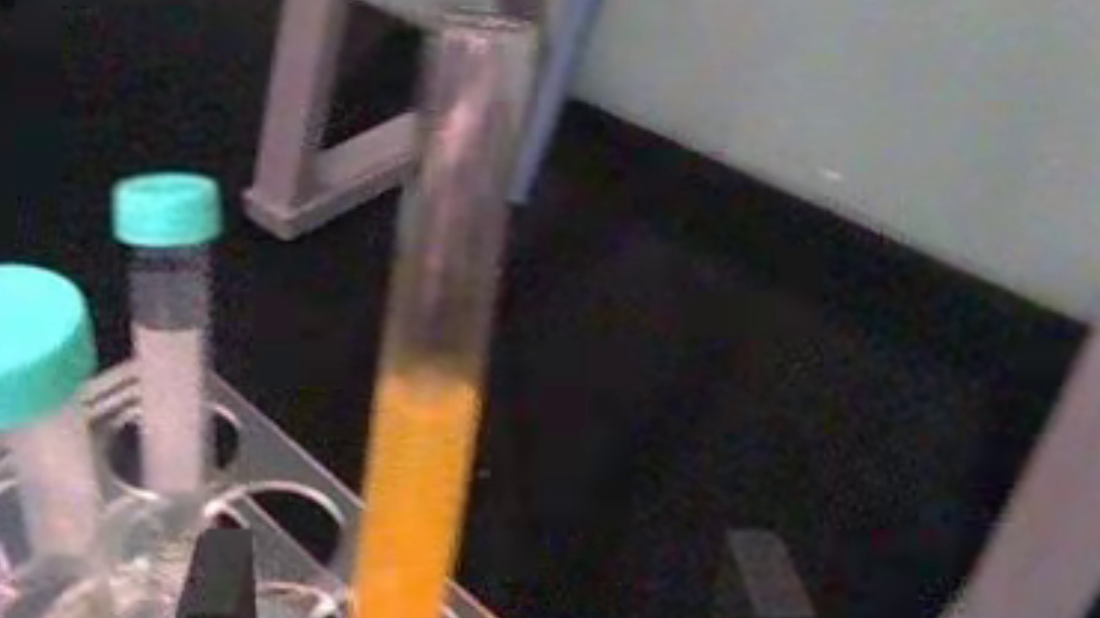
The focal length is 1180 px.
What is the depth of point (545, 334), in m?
0.406
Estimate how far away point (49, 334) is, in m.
0.209
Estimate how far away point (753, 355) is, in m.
0.400
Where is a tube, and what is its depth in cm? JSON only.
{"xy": [423, 464], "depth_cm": 21.1}
